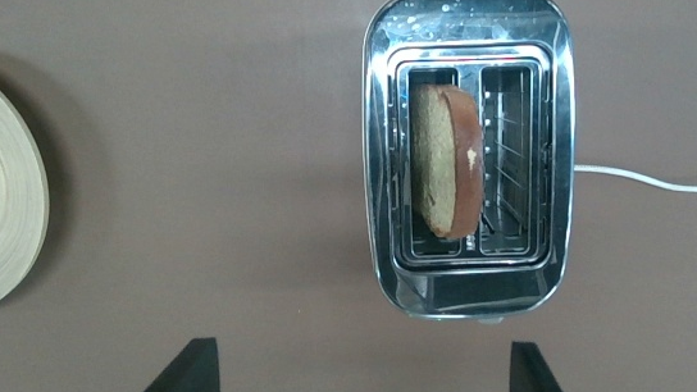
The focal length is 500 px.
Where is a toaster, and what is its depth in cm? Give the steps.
Location: (495, 41)
Edges: (364, 153), (573, 153)
Size in the image = 573 - 364 = 209 px
Actual size ≈ 15.3 cm
Depth = focal length · actual size / size in the image = 500 · 15.3 / 209 = 36.6 cm
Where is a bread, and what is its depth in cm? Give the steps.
Location: (446, 131)
Edges: (446, 84), (448, 237)
Size in the image = √((448 - 446)² + (237 - 84)²) = 153 px
Actual size ≈ 10.1 cm
Depth = focal length · actual size / size in the image = 500 · 10.1 / 153 = 33.0 cm
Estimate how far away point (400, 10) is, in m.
0.35
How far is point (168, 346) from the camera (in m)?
0.58
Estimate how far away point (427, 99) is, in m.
0.36
